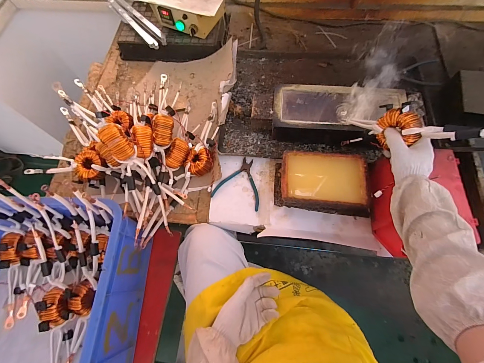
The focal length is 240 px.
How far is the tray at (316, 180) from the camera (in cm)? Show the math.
Edge pixels: (274, 180), (368, 186)
Actual size parallel to the image plane ~ 23.4 cm
Size in the image = sqrt((368 - 274)**2 + (186 - 180)**2) = 94 px
Distance = focal length * actual size / size in the image = 240 * 23.4 / 94 = 59.7 cm
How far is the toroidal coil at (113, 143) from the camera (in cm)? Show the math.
Edge pixels: (104, 124), (129, 159)
Actual size parallel to the image plane ~ 9.6 cm
Size in the image = sqrt((129 - 104)**2 + (159 - 124)**2) = 43 px
Distance = focal length * actual size / size in the image = 240 * 9.6 / 43 = 53.6 cm
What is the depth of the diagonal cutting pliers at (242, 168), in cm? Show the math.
Edge pixels: (210, 196), (253, 159)
Actual size parallel to the image plane ~ 15.1 cm
Size in the image = sqrt((253 - 210)**2 + (196 - 159)**2) = 57 px
Distance = focal length * actual size / size in the image = 240 * 15.1 / 57 = 63.6 cm
